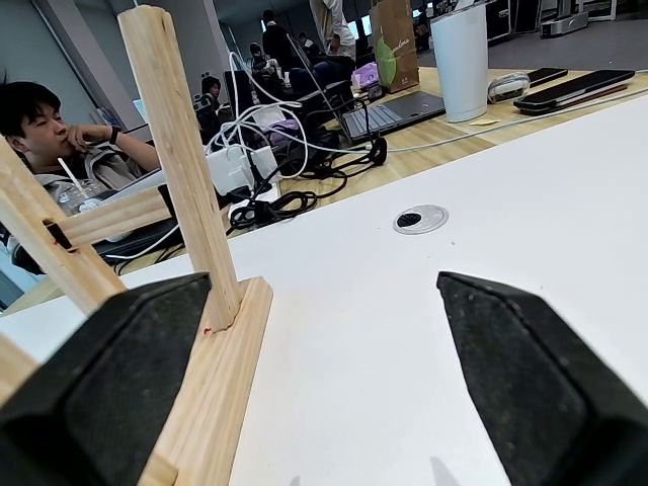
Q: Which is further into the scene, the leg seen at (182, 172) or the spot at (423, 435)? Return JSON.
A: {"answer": "leg seen at (182, 172)"}
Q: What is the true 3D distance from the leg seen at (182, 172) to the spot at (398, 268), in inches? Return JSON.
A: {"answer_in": 7.4}
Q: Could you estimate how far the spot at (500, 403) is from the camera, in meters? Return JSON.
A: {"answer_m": 0.069}
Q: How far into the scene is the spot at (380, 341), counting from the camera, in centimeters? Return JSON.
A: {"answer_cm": 21.7}
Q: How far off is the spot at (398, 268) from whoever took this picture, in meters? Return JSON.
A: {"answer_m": 0.278}
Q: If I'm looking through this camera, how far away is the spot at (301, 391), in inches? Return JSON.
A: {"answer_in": 8.1}
